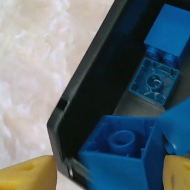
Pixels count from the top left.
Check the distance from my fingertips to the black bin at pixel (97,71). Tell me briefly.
roughly 80 millimeters
